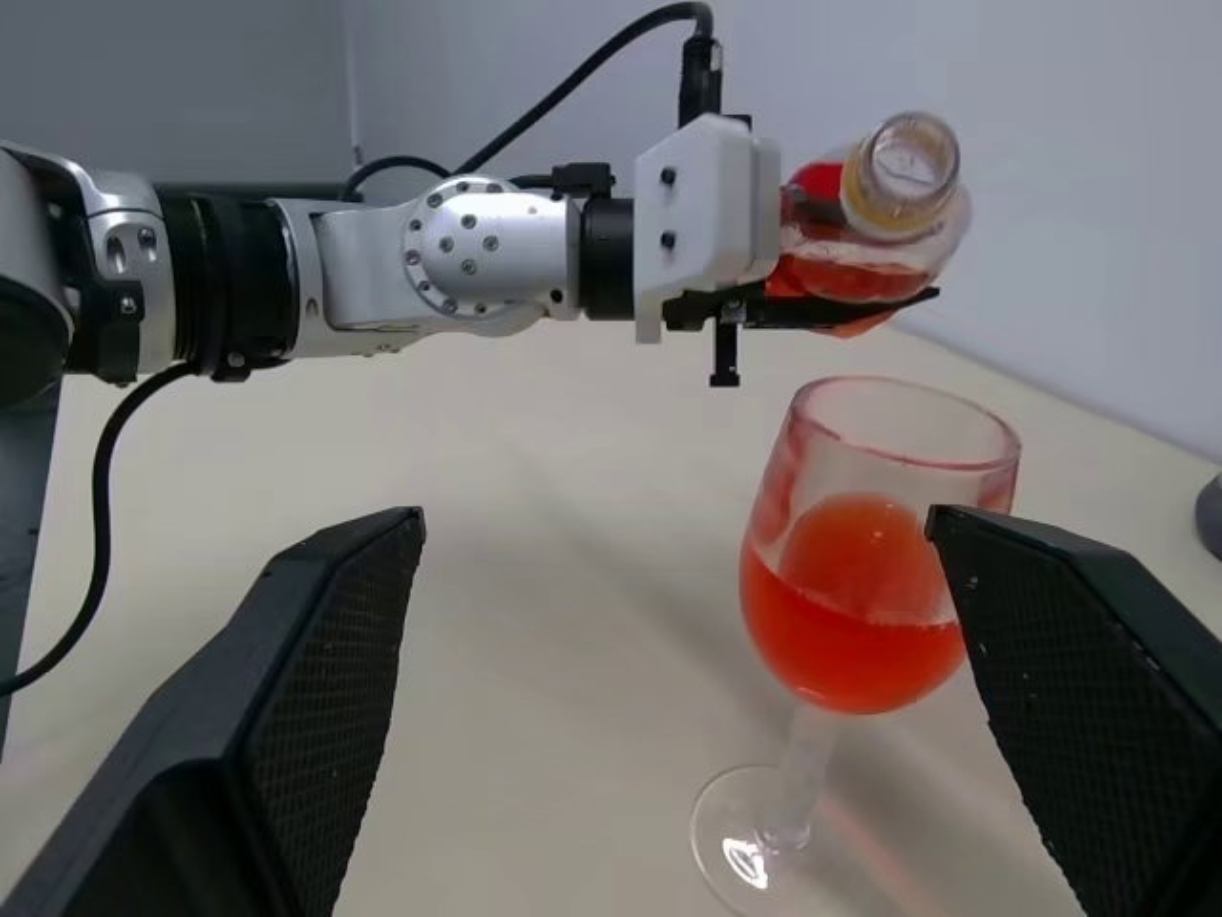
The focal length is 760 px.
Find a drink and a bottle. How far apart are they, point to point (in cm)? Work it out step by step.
Drink: pixel (846, 625), depth ≈ 19.7 cm
Bottle: pixel (875, 214), depth ≈ 22.4 cm
Gap in the image plane ≈ 11.8 cm
Depth gap = 22.4 - 19.7 = 2.7 cm
Total distance = √(gap in the image plane² + depth gap²) = √(11.8² + 2.7²) = 12.1 cm
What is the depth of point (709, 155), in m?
0.224
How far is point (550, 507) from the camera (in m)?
0.486
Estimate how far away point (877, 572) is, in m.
0.191
